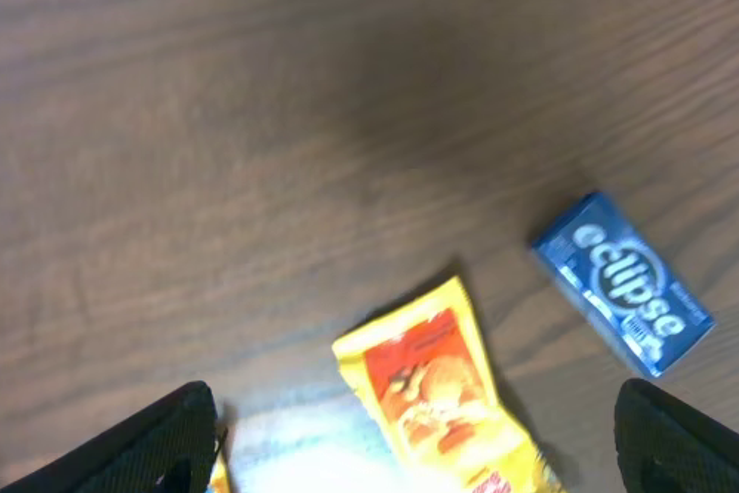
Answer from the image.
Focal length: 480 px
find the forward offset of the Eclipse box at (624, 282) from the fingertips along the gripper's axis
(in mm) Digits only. 109
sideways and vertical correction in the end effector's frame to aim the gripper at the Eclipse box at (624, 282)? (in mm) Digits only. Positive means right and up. 92, -29
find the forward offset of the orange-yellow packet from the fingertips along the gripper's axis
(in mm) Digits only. 87
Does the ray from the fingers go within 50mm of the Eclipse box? no
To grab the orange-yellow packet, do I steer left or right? right
